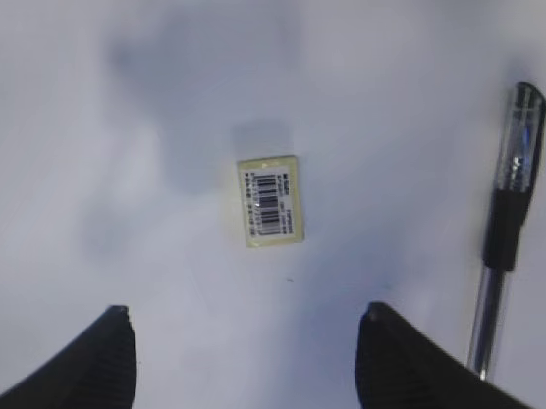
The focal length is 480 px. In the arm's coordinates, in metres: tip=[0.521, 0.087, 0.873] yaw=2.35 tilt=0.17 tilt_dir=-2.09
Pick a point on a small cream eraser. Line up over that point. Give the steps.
Small cream eraser: pixel (270, 200)
Spot straight below the gripper: (248, 231)
Offset right in the picture ≈ 0.008 m
Offset up in the picture ≈ 0.013 m
Picture right, in the arm's axes = (cos(yaw), sin(yaw)) = (cos(2.35), sin(2.35)) = (-0.703, 0.711)
Picture up, in the arm's axes = (-sin(yaw), cos(yaw)) = (-0.711, -0.703)
Move = offset right * picture right + offset up * picture up = 0.008 * (-0.703, 0.711) + 0.013 * (-0.711, -0.703) = (-0.015, -0.003) m
Goal = tip + move = (0.521, 0.087) + (-0.015, -0.003) = (0.506, 0.084) m
Distance to move = sqrt((-0.015)^2 + (-0.003)^2) = 0.015 m
Lined up before moving (within 0.02 m)? 0.015 < 0.02, so yes
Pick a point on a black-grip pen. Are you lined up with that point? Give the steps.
Black-grip pen: pixel (502, 236)
Spot straight below the gripper: (248, 231)
Offset right in the picture ≈ 0.097 m
Offset up in the picture ≈ 0.001 m
Picture right, in the arm's axes = (cos(yaw), sin(yaw)) = (cos(2.35), sin(2.35)) = (-0.703, 0.711)
Picture up, in the arm's axes = (-sin(yaw), cos(yaw)) = (-0.711, -0.703)
Move = offset right * picture right + offset up * picture up = 0.097 * (-0.703, 0.711) + 0.001 * (-0.711, -0.703) = (-0.069, 0.068) m
Goal = tip + move = (0.521, 0.087) + (-0.069, 0.068) = (0.452, 0.155) m
Distance to move = sqrt((-0.069)^2 + 0.068^2) = 0.097 m
Lined up (within 0.02 m)? 0.097 >= 0.02, so no
